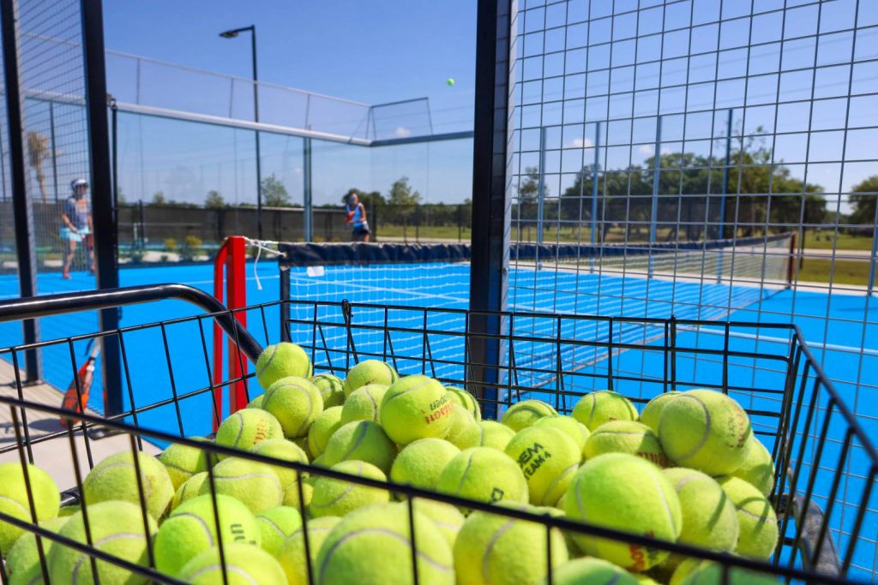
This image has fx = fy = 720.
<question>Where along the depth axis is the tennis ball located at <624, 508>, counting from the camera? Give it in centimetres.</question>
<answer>About 37.7 cm.</answer>
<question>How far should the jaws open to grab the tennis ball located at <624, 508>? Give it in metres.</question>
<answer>About 0.066 m.</answer>
